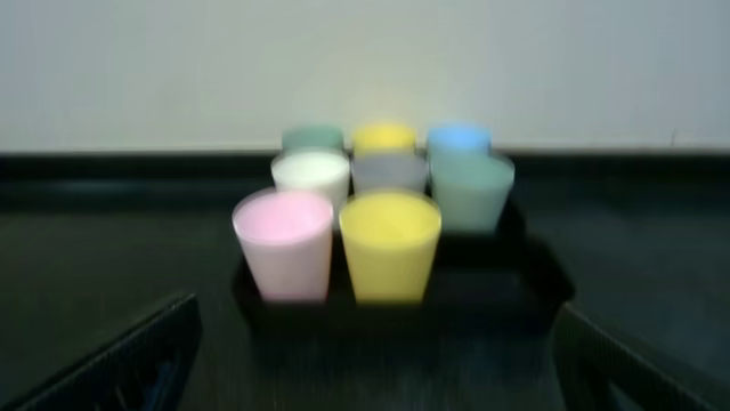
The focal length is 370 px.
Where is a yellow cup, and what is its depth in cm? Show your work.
Pixel: (389, 218)
Endpoints: (390, 191), (390, 300)
Apparent span = 300 − 191 = 109 px
Physical span ≈ 8.5 cm
Distance from the camera = focal length × physical span ÷ apparent span = 370 × 8.5 ÷ 109 = 28.9 cm
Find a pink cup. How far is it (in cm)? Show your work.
Pixel: (282, 220)
Endpoints: (282, 192), (282, 300)
Apparent span = 300 − 192 = 108 px
Physical span ≈ 9.1 cm
Distance from the camera = focal length × physical span ÷ apparent span = 370 × 9.1 ÷ 108 = 31.2 cm
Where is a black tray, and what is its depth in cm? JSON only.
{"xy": [500, 287], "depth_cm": 33.6}
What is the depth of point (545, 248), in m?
0.32
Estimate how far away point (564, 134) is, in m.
0.51
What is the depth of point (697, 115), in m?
0.49
